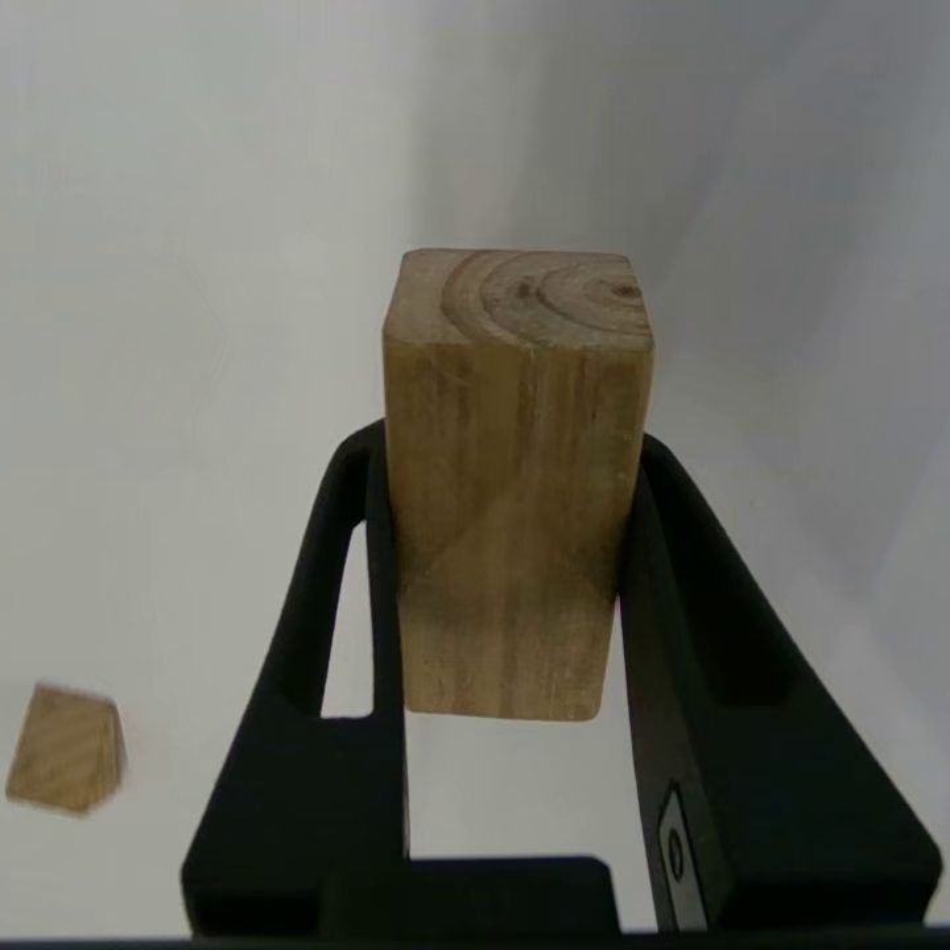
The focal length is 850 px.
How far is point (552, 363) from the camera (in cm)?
9.2
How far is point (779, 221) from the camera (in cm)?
14.9
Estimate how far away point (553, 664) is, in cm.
11.6
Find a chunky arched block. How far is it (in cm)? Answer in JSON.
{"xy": [513, 490], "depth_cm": 10.1}
